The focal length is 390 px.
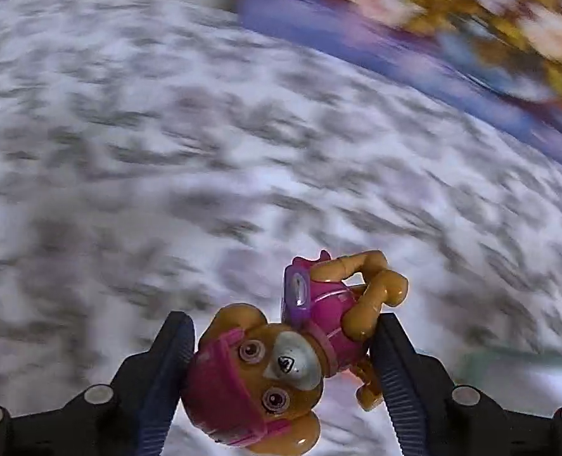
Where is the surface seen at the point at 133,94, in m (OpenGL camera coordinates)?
(-0.142, 0.129, -0.341)

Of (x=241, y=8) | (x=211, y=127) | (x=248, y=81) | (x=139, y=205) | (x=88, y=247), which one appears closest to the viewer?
(x=88, y=247)

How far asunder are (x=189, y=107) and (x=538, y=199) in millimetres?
385

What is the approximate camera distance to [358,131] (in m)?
0.36

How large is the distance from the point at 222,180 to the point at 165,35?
0.23 m

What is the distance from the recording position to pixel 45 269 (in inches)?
9.54

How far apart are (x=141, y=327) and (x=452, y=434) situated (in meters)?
0.21

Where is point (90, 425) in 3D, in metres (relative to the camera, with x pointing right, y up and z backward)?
(-0.039, -0.041, -0.065)

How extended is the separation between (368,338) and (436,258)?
0.714ft

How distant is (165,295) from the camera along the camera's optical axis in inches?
9.99

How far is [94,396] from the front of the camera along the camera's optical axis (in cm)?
7.4

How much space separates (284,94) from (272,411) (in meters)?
0.33

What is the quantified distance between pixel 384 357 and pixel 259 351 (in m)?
0.04

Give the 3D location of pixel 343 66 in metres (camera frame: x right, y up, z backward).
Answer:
(0.072, 0.184, -0.415)

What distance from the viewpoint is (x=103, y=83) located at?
0.34 meters

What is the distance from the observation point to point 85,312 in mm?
235

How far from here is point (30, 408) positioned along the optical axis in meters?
0.19

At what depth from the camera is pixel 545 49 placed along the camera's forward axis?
1.077 feet

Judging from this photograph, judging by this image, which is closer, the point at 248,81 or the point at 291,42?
the point at 248,81

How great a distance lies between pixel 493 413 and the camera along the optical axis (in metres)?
0.07

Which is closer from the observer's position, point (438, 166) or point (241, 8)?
point (438, 166)

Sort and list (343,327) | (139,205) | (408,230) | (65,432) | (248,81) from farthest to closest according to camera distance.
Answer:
(248,81), (408,230), (139,205), (343,327), (65,432)

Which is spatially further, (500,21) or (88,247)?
(500,21)
